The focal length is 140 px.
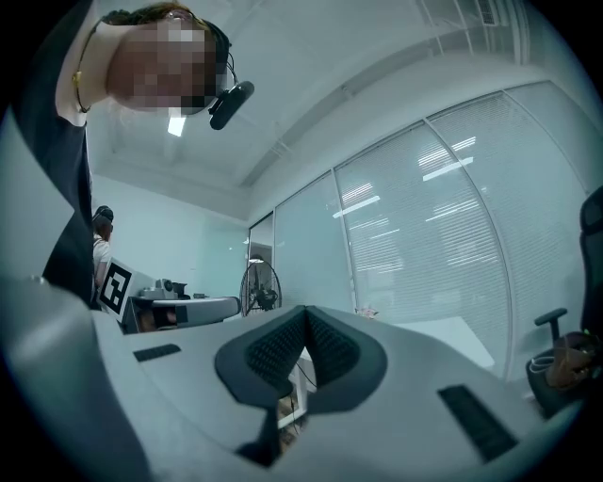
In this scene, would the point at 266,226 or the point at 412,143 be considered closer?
the point at 412,143

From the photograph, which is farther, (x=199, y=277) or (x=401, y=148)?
(x=199, y=277)

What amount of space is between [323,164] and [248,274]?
1580mm

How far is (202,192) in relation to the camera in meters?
2.297

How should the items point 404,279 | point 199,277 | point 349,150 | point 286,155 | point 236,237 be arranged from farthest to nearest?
point 236,237 > point 286,155 > point 199,277 > point 349,150 > point 404,279

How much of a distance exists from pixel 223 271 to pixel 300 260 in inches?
57.61

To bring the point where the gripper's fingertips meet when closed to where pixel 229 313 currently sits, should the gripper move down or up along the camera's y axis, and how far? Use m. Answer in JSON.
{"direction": "down", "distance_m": 0.037}

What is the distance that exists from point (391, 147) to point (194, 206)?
9.605 feet

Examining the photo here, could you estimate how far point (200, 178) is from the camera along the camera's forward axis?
7.624 ft

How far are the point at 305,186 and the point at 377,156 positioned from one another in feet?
2.984

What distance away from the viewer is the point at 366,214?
3.708 feet

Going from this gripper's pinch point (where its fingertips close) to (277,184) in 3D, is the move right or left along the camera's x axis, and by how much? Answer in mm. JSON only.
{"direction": "left", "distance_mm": 433}

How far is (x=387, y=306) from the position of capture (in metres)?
0.858

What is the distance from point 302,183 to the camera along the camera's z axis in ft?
5.871

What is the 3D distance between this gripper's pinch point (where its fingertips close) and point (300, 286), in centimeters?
145.1

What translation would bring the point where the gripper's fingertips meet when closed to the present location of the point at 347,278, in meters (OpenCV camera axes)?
(0.366, 0.282, 1.025)

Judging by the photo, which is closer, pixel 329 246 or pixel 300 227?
pixel 329 246

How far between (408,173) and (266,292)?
5.444 ft

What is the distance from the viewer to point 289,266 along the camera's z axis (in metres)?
1.655

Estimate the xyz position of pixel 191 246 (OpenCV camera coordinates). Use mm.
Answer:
(-1778, 131, 1916)

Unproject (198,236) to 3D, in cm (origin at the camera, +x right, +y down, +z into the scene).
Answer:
(-174.1, -1.9, 203.7)

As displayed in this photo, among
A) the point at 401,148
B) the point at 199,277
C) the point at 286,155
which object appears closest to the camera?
the point at 401,148

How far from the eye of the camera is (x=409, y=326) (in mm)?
702

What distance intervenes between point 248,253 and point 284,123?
7.513 feet

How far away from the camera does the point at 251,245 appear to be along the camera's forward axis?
8.669ft

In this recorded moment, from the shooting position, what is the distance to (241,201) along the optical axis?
286.9 centimetres

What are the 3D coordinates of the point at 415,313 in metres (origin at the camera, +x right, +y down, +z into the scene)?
(0.717, 0.487, 0.719)
